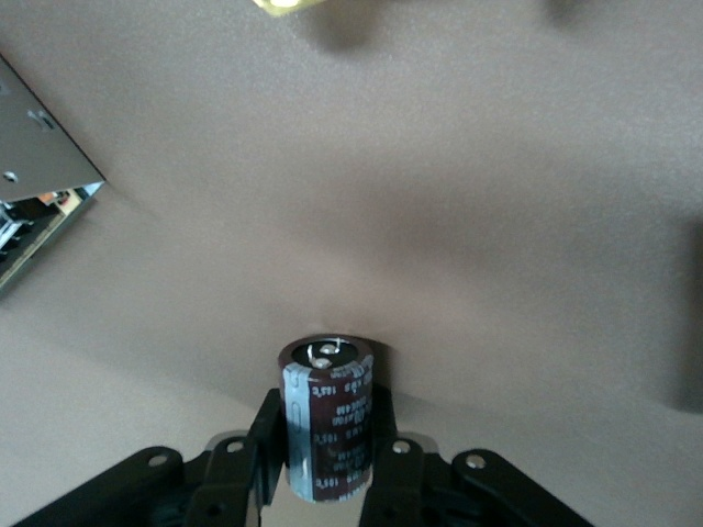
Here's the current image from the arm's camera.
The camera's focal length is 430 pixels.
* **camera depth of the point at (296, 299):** 6 in.
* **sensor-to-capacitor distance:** 5 in.
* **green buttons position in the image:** Green buttons not found.
